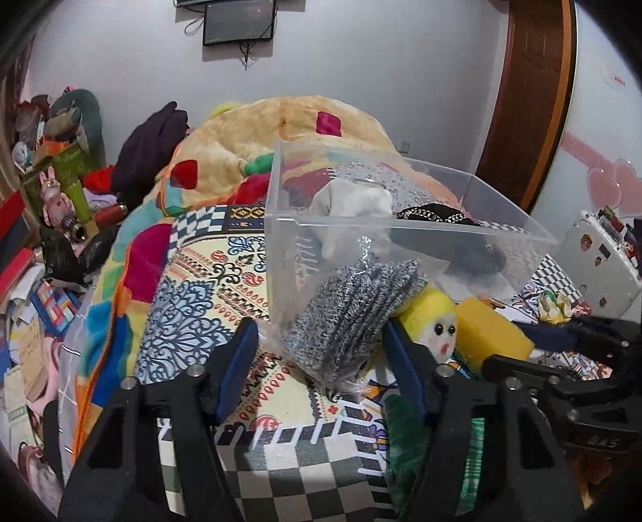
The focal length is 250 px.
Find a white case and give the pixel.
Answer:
(598, 252)

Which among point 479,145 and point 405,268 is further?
point 479,145

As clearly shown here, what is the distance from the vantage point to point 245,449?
0.09 m

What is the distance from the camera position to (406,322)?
0.12 metres

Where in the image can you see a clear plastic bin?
[474,240]

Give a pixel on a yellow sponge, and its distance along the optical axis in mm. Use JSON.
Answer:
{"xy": [493, 333], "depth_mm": 114}

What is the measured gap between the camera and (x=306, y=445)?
93 mm

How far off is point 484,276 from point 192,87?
1.60 m

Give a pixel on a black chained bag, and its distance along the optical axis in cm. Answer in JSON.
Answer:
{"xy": [433, 212], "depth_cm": 20.6}

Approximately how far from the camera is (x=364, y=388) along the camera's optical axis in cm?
12.2

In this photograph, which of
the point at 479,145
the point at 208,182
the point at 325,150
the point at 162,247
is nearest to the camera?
the point at 325,150

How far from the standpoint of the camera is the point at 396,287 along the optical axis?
108mm

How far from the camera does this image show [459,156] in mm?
1874

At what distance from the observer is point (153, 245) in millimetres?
362

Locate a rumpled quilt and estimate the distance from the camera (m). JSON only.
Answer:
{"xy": [289, 133], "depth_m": 0.642}

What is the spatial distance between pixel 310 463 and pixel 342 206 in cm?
14.7

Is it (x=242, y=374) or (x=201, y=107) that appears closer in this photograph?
(x=242, y=374)

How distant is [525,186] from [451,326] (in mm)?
2084

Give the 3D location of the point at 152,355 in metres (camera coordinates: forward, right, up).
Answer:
(0.116, -0.103, -0.058)

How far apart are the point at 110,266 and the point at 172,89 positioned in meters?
1.29

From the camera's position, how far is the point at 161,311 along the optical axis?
0.14 metres

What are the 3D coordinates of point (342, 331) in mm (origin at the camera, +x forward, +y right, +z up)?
(104, 9, -32)
